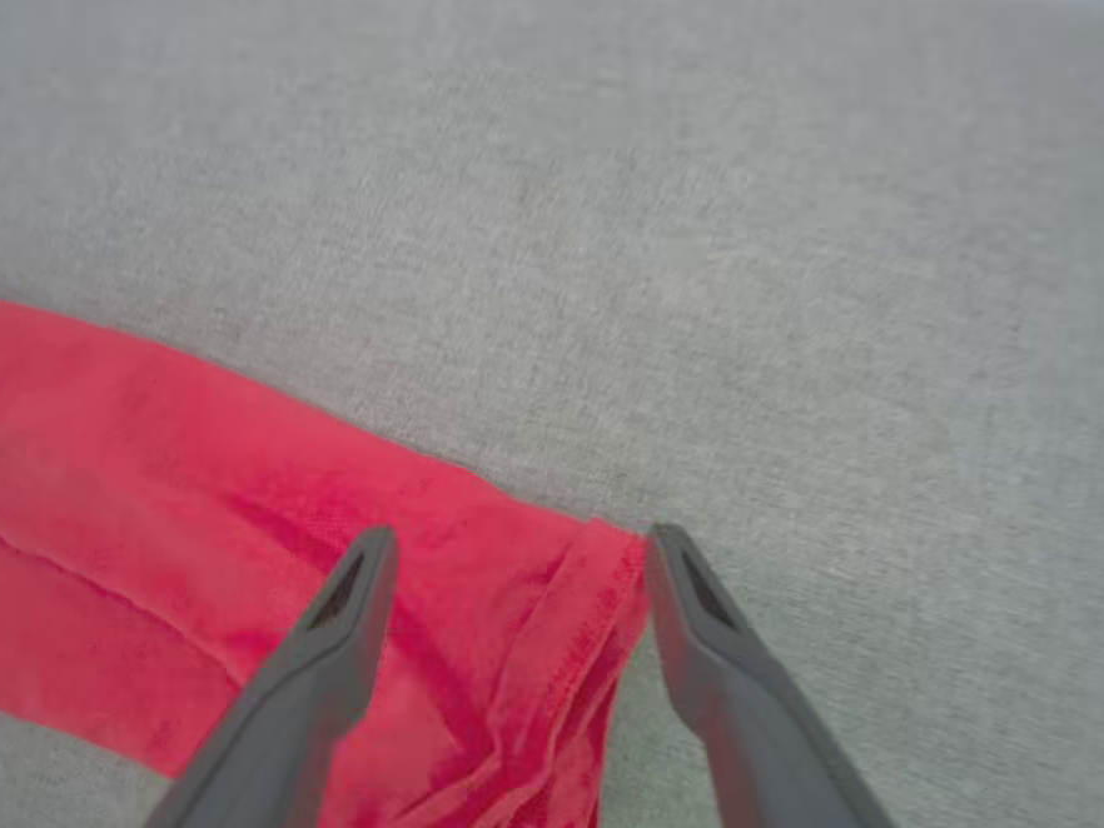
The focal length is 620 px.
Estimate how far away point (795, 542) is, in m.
0.173
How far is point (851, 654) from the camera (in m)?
0.163
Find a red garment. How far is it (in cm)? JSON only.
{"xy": [86, 520], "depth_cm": 17.4}
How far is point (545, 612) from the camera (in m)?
0.146
